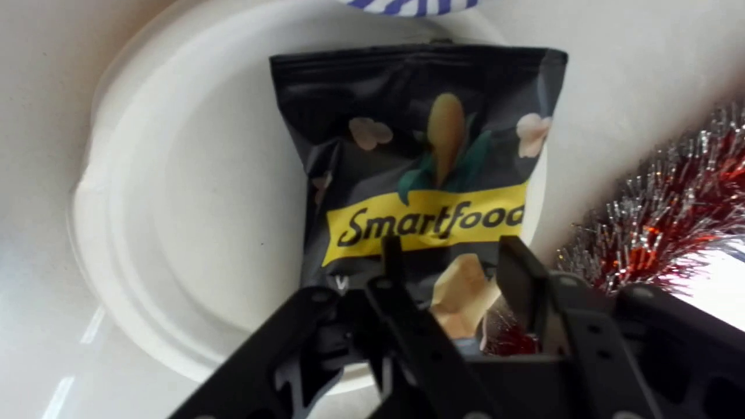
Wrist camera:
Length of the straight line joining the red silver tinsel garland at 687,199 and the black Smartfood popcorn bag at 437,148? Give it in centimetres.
17.9 cm
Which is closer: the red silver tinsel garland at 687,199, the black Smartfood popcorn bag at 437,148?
the black Smartfood popcorn bag
